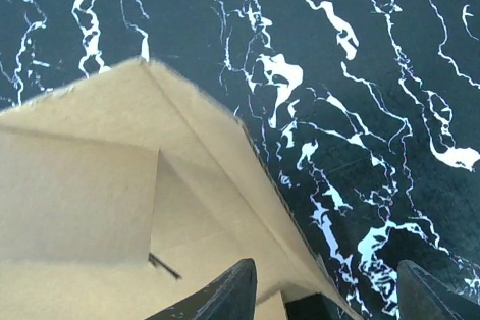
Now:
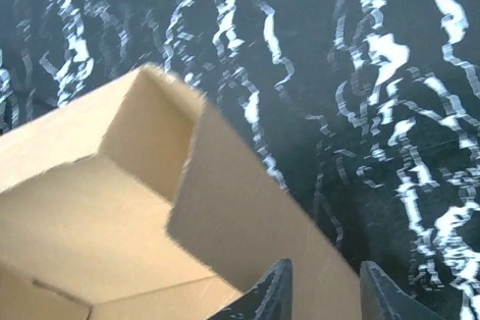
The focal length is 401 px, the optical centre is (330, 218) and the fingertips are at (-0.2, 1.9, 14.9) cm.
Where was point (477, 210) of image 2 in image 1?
[398, 228]
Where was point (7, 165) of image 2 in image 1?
out of view
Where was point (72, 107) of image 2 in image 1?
out of view
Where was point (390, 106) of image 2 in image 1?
[291, 129]
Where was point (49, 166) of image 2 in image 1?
out of view
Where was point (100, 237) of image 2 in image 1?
out of view
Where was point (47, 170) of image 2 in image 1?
out of view
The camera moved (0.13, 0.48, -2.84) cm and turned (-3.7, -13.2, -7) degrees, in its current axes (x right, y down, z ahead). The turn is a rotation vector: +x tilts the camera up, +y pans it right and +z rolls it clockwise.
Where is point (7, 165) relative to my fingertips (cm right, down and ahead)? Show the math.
In image 1: out of view, so can't triangulate
Depth ≈ 19.1 cm
Right of the camera ≈ -15.6 cm
Down from the camera ≈ -2.6 cm
From the fingertips = (right, down, depth) - fingertips = (-15.6, -2.6, 19.1) - (-0.2, 1.9, 14.9) = (-15.4, -4.5, 4.2) cm
Between the fingers? no
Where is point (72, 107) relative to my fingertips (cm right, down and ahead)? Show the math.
In image 1: out of view, so can't triangulate
Depth ≈ 19.2 cm
Right of the camera ≈ -12.5 cm
Down from the camera ≈ -5.4 cm
From the fingertips = (right, down, depth) - fingertips = (-12.5, -5.4, 19.2) - (-0.2, 1.9, 14.9) = (-12.3, -7.3, 4.3) cm
Between the fingers? no
